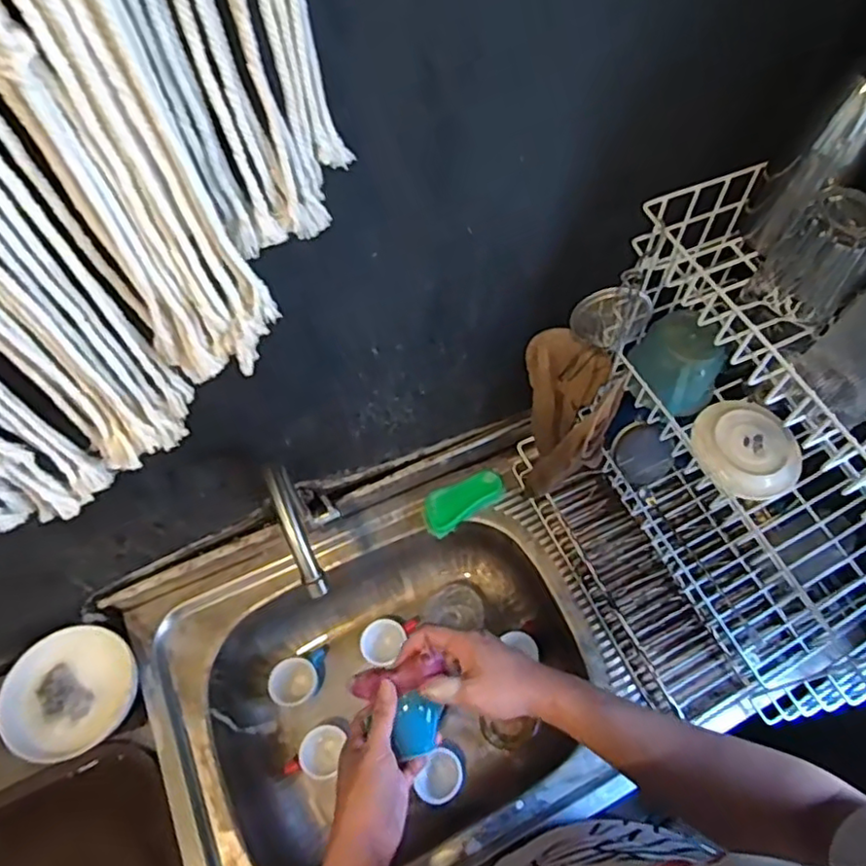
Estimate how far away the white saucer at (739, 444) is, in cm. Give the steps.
Endpoints: (691, 451), (801, 451)
Physical size ≈ 13.5 cm
Apparent size = 801 - 691 = 110 px
Focal length ≈ 640 px
Distance from the camera = focal length · physical size / apparent size = 640 · 13.5 / 110 = 78.5 cm
